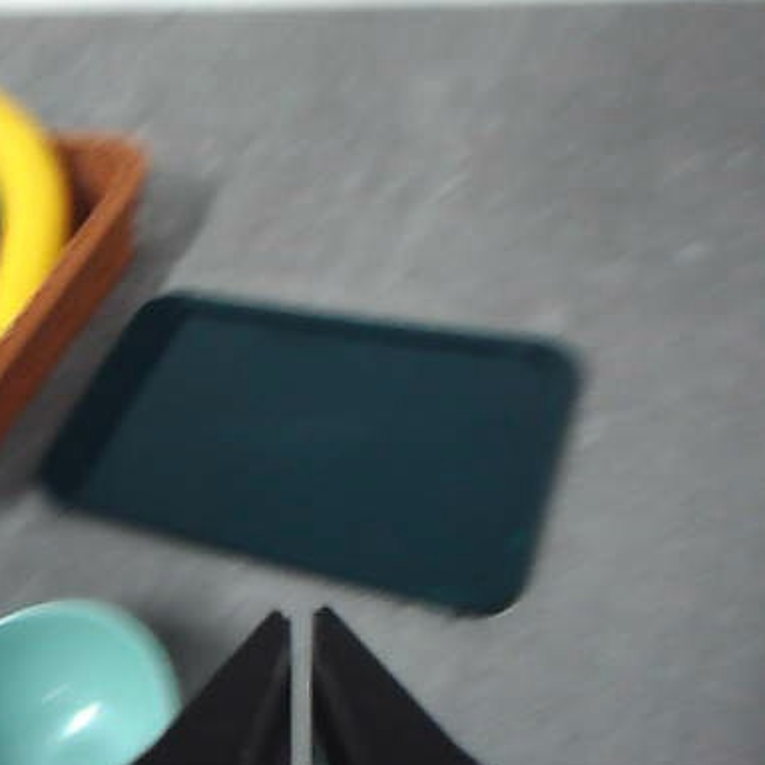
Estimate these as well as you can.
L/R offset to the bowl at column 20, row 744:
left by 0.12m
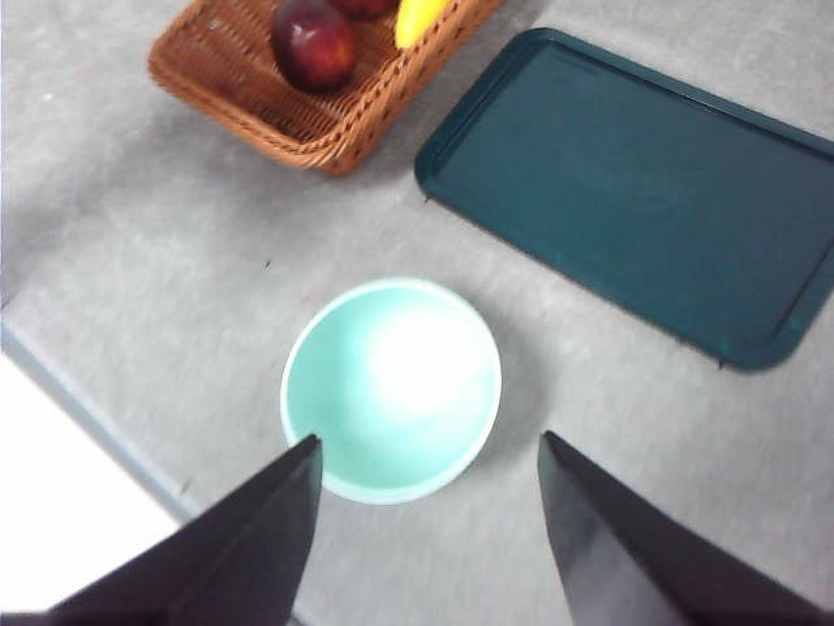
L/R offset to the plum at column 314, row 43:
left by 0.08m
